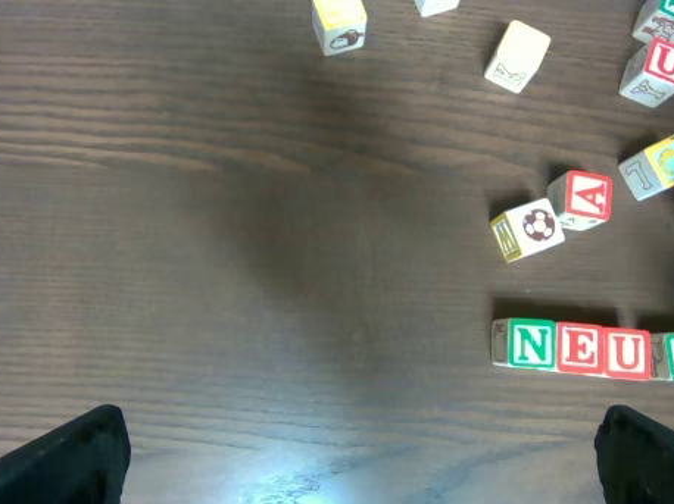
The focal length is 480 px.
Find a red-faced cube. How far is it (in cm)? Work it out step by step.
Pixel: (582, 190)
Opposite edges: (551, 200), (611, 200)
Size in the image = 611 − 551 = 60 px
True size ≈ 3.7 cm
Distance from the camera = focal length × true size / size in the image = 480 × 3.7 / 60 = 29.6 cm
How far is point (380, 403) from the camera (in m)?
0.304
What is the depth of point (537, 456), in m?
0.305
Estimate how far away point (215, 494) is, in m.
0.288
